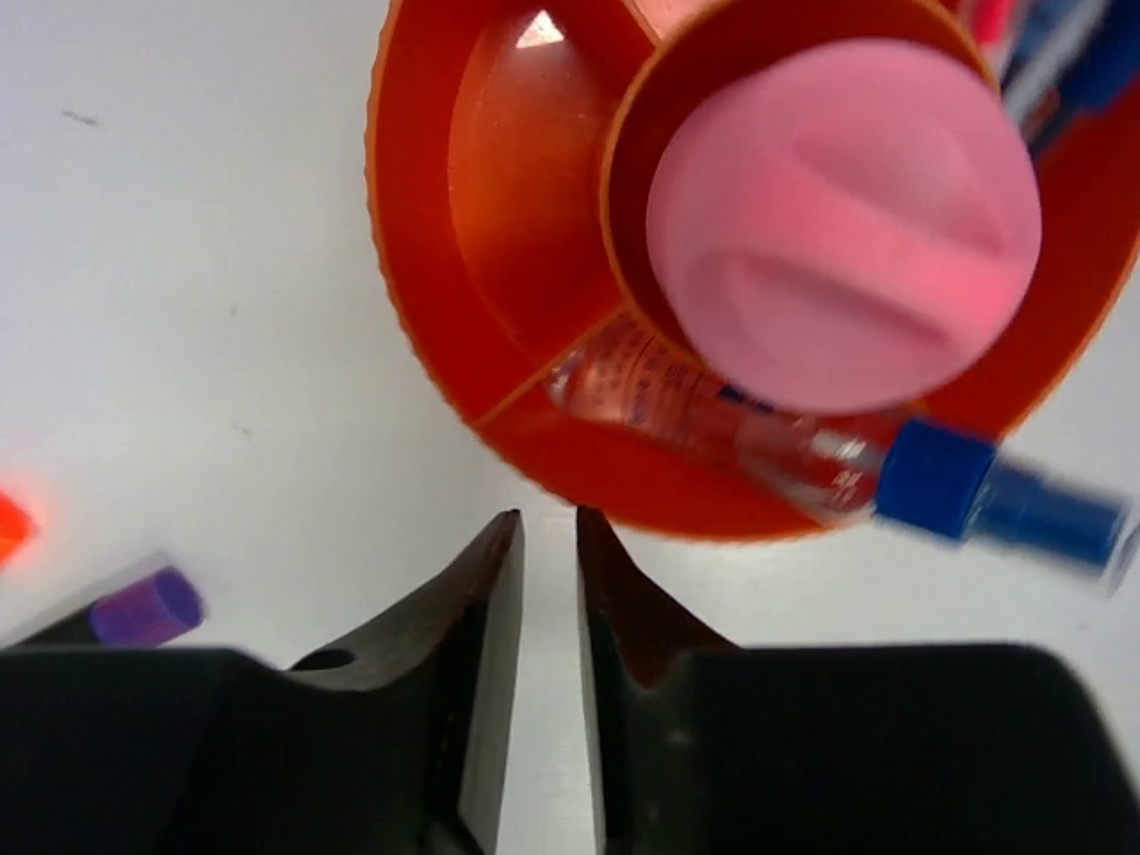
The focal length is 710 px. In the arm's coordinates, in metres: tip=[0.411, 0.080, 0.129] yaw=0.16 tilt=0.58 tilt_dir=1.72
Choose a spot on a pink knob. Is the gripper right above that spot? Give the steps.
Pink knob: pixel (845, 218)
Going straight down, the gripper lands at: (552, 481)
Gap right in the image ≈ 0.038 m
Gap up in the image ≈ 0.062 m
Image right, in the arm's axes = (cos(yaw), sin(yaw)) = (cos(0.16), sin(0.16)) = (0.987, 0.159)
Image up, in the arm's axes = (-sin(yaw), cos(yaw)) = (-0.159, 0.987)
Move = gap right × image right + gap up × image up = 0.038 × (0.987, 0.159) + 0.062 × (-0.159, 0.987) = (0.028, 0.067) m
New position = tip + move = (0.411, 0.080) + (0.028, 0.067) = (0.439, 0.147) m
Distance to move = √(0.028² + 0.067²) = 0.073 m
Lined up (within 0.02 m)? 0.073 ≥ 0.02, so no
